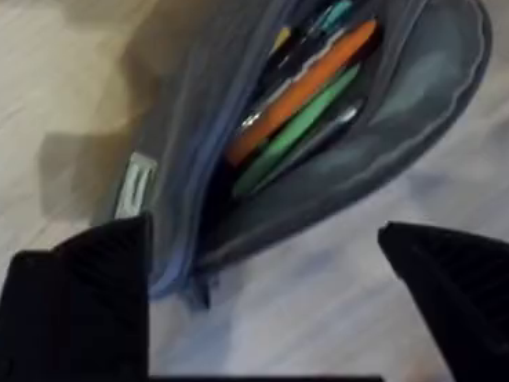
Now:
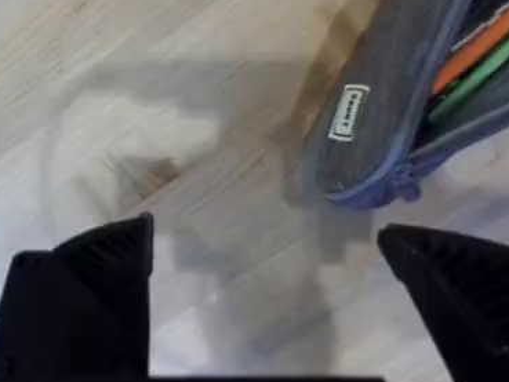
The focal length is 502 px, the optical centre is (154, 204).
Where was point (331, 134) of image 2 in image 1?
[120, 209]
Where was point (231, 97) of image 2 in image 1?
out of view
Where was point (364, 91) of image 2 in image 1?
[152, 166]
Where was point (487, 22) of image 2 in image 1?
[294, 78]
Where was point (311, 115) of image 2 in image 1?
[101, 175]
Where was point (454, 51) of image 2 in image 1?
[257, 113]
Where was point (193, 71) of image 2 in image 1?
out of view
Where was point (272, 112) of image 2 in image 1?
[52, 173]
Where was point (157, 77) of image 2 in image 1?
out of view
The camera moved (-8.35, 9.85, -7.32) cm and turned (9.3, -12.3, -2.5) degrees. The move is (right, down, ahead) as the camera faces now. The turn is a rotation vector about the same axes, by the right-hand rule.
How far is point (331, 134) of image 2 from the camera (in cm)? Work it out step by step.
In image 1: (120, 209)
Lens distortion: small
Without the rotation = (120, 209) rotated by (-9.3, 12.3, 2.5) degrees = (227, 293)
Disparity in y = 293 − 134 = 159 px
Pixels from centre = 293 − 204 = 89 px
Depth = (focal length × move down − pixels from centre × move ahead) ÷ disparity = (502 × 9.85 − 89 × (-7.32)) ÷ 159 = (4944.7 − (-651.48)) ÷ 159 = 5596.18 ÷ 159 = 35.2 cm
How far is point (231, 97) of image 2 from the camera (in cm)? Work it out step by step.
In image 1: out of view, so can't triangulate
Depth ≈ 37.6 cm
